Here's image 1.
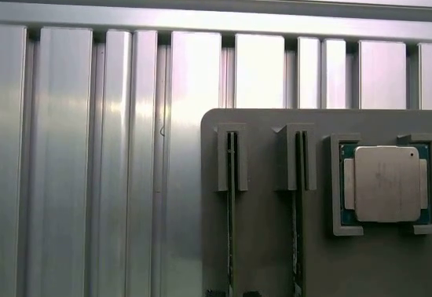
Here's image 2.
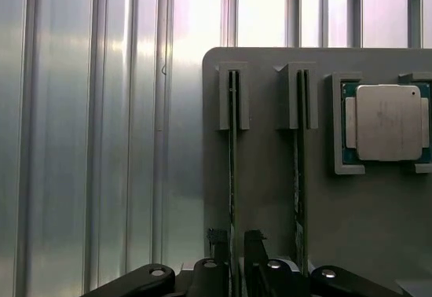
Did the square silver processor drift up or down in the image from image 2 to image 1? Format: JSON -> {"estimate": "down"}
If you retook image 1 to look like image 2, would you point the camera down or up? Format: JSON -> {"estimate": "down"}
